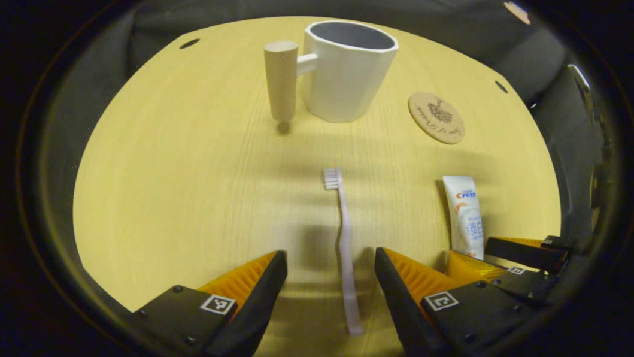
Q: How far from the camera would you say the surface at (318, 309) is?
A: about 5.4 inches
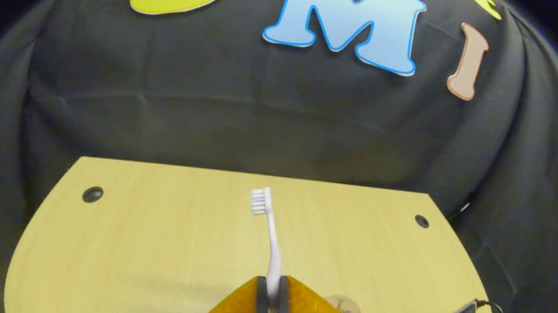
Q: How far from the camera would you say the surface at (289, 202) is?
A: about 20.7 inches
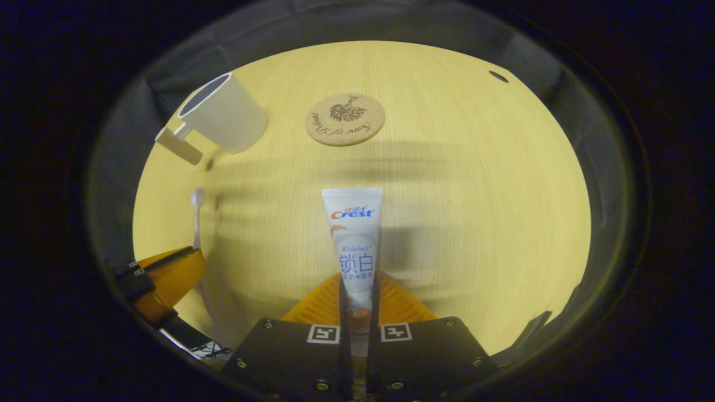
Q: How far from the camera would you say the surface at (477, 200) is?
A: about 5.6 inches
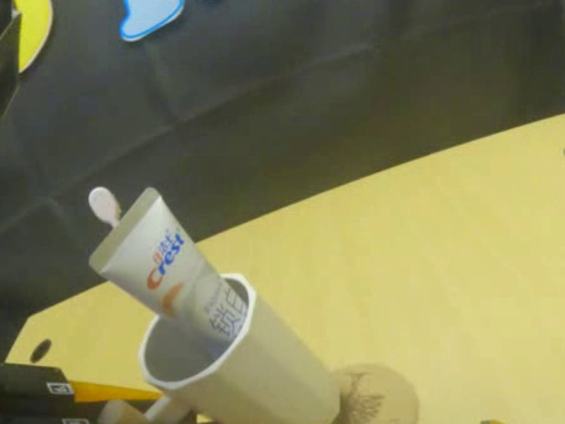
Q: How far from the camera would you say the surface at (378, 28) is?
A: about 19.7 inches
